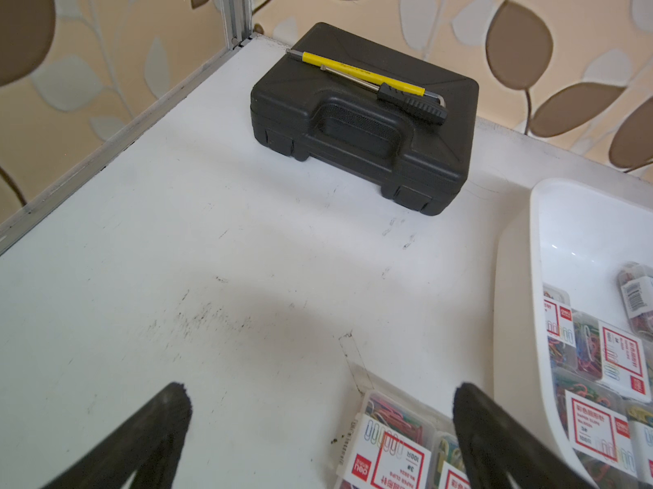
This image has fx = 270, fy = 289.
To reach the black case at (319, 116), how far do I go left or right, up or down, forward or back?
0.3 centimetres to the left, then 7.0 centimetres up, then 25.1 centimetres forward
Work out how far the gripper fingertips are from the white storage box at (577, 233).
33.1 centimetres
